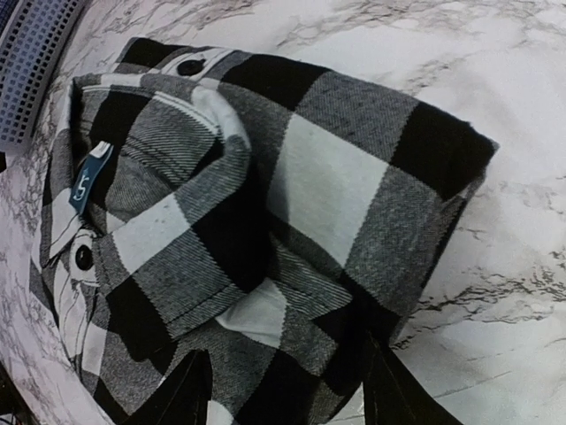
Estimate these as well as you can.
Which is further into the scene, the point at (298,331) or the point at (333,28)?
Answer:
point at (333,28)
How big is the depth gap between the point at (92,53) and the point at (138,145) in m? Leave out the unit.
Answer:
0.161
What's the distance from my viewpoint to the point at (151,149) in m? Leave out the unit.
Answer:
0.115
The point at (133,361) — depth in m? Leave out the unit.
Answer:
0.116
I want to know how far the point at (116,207) is from the camera. [m] Leave out the unit.
Answer:
0.120
